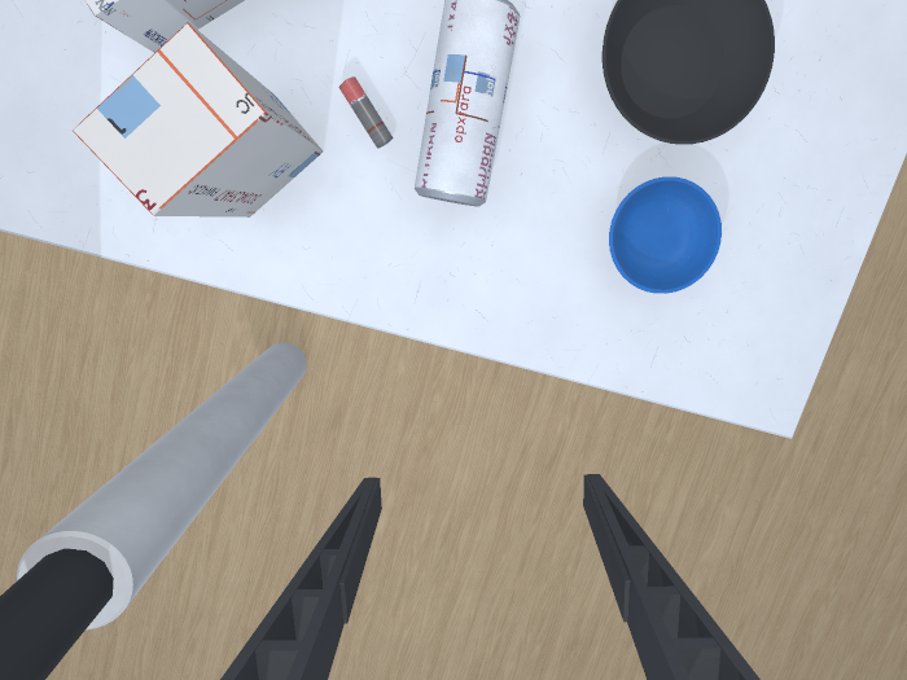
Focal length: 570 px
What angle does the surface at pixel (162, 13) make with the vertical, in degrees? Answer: 0
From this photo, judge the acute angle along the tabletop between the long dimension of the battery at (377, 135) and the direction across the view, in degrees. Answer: 58
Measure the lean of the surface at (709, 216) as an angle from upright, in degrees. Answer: 32
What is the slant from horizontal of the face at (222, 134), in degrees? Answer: 0
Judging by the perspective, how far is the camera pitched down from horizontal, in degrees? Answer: 78
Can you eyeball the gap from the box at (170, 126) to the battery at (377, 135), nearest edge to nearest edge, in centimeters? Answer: 3.5
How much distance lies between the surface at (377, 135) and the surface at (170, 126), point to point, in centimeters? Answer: 17.1
